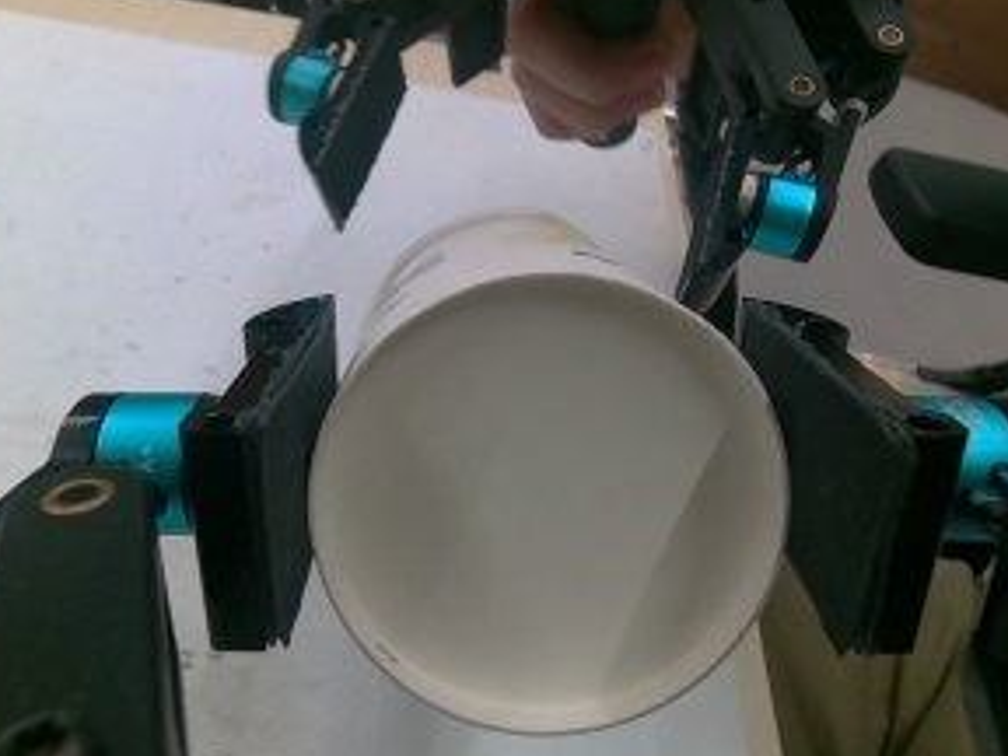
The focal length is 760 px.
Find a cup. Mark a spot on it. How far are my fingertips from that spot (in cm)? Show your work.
Where the fingertips would meet: at (533, 396), depth ≈ 11.4 cm
Cup: at (547, 477), depth ≈ 8.8 cm
Forward = object depth − fingertip depth = 8.8 − 11.4 = -2.6 cm
Right of the fingertips ≈ -0.1 cm
Down from the fingertips ≈ 0.8 cm
Distance = √(forward² + right² + down²) = √((-2.6)² + (-0.1)² + 0.8²) = 2.7 cm
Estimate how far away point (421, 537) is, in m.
0.088
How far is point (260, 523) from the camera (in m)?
0.078
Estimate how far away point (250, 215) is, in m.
0.363
